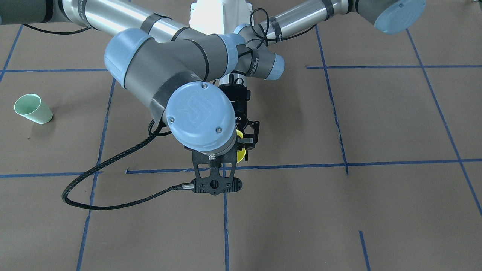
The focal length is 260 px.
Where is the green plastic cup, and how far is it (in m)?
(31, 106), 0.836 m
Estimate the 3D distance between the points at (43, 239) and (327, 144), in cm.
90.4
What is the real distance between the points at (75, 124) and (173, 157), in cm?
35.6
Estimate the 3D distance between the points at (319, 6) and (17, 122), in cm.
104.3
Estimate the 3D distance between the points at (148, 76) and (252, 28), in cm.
56.2
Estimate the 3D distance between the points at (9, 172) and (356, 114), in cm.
115.4
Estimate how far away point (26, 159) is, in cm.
81.7
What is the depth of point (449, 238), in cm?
77.9
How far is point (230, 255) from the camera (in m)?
0.730
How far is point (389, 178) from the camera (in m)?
0.845
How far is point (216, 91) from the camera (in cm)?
29.3
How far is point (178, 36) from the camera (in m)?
0.431
